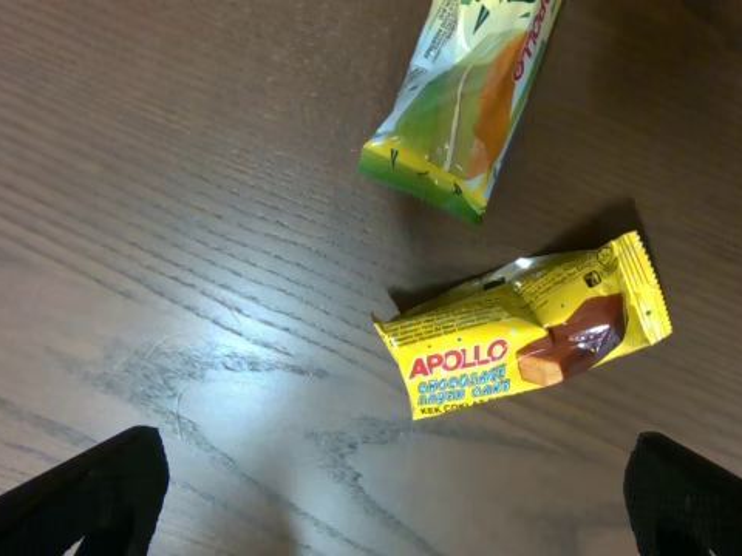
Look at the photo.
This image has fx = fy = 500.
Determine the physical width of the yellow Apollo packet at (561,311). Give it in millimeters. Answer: The yellow Apollo packet at (561,311): about 51 millimeters.
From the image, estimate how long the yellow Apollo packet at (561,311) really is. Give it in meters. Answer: Best guess, 0.105 meters.
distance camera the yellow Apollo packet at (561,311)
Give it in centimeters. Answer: Looks like 19.1 centimeters.
